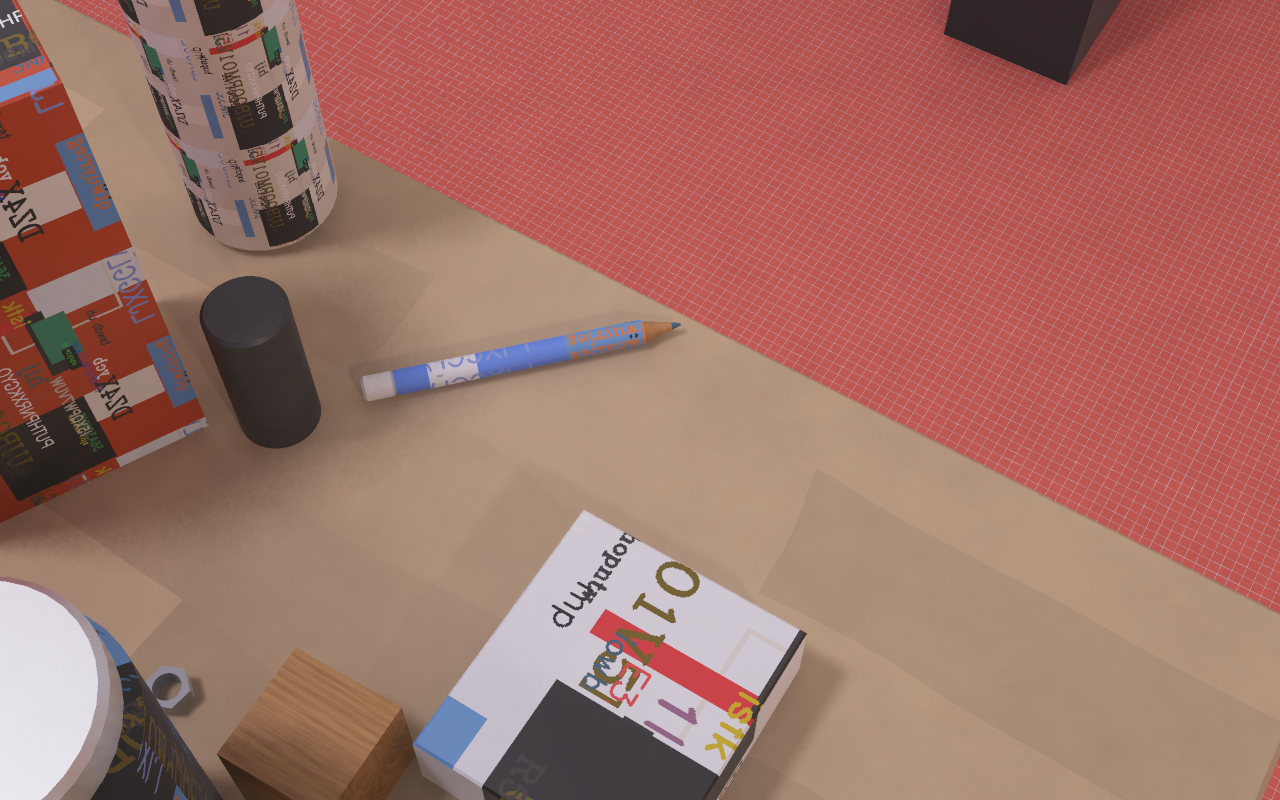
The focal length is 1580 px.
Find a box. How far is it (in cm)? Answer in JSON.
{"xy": [612, 682], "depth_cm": 45.7}
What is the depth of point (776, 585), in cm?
50.5
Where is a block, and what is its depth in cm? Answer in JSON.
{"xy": [318, 738], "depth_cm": 43.9}
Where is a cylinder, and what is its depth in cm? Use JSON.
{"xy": [261, 360], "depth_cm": 48.8}
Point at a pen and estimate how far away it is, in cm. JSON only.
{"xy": [511, 358], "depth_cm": 54.2}
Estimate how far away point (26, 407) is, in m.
0.481
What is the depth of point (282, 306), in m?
0.488
